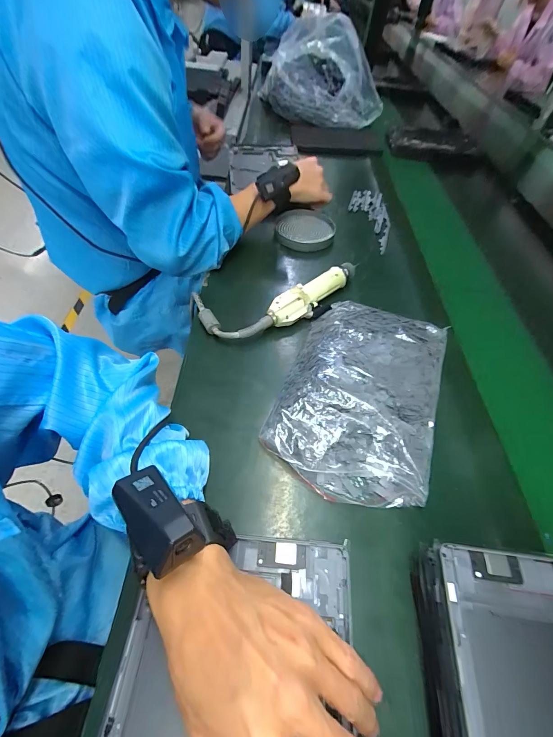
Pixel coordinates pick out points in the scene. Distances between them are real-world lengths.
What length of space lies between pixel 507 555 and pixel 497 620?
46mm

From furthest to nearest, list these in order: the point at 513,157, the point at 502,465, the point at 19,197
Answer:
1. the point at 513,157
2. the point at 19,197
3. the point at 502,465

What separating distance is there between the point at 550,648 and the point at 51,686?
44.9 centimetres

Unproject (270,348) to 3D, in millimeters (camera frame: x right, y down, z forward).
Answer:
(-8, -28, 440)

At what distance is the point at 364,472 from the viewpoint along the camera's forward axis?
1.095ft

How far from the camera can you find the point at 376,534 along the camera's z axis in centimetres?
29.6

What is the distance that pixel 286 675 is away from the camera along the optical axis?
0.574 ft

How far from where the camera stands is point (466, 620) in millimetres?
225

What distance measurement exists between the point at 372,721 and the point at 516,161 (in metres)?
1.62

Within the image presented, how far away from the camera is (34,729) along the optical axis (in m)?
0.30

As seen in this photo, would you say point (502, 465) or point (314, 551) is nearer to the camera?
point (314, 551)

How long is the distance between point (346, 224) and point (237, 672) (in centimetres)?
69.1

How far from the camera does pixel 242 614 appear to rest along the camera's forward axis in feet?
0.65

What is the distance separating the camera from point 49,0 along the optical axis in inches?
12.86

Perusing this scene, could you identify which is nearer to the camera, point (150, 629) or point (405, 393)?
point (150, 629)

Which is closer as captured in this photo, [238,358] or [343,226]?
[238,358]

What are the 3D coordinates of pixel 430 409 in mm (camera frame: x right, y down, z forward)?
(183, 49, 370)

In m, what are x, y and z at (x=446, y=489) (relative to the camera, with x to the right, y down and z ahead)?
(0.178, 0.126, 0.325)

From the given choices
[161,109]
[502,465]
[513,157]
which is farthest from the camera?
[513,157]

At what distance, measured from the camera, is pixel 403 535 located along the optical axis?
29.5cm

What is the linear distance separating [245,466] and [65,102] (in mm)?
464

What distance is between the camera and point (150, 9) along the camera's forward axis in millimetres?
388

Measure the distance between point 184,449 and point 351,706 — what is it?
0.666ft
